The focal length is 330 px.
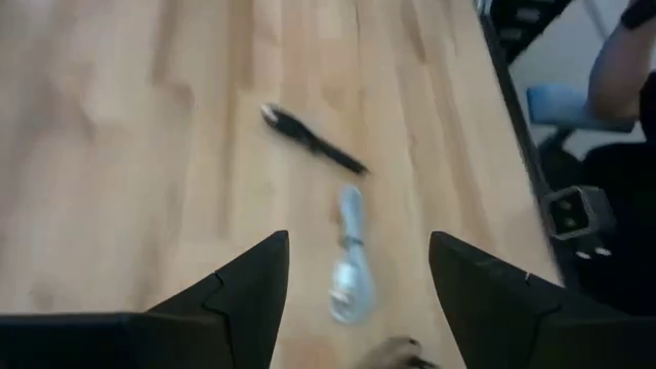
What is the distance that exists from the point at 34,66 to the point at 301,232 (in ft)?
1.044

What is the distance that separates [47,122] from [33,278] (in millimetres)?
149

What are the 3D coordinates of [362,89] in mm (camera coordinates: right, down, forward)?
(41, -126, 428)

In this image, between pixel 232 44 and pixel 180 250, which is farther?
pixel 232 44

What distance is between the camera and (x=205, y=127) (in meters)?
0.353

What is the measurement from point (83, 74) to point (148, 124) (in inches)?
3.49

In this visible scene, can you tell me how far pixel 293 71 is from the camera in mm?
415

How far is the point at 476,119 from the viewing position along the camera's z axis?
0.460 metres

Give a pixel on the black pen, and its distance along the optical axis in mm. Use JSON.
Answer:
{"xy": [313, 145], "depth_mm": 369}

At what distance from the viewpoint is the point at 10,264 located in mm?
261

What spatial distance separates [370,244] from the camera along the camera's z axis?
1.129ft

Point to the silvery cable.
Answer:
(349,260)

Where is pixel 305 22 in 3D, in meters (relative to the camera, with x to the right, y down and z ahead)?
(-0.034, -0.228, 0.454)

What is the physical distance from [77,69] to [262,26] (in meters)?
0.218

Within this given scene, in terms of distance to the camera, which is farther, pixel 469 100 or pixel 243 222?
pixel 469 100

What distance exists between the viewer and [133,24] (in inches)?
14.89

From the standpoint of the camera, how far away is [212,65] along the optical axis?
0.389 metres

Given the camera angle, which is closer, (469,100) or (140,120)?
(140,120)

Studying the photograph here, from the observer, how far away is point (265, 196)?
0.337m
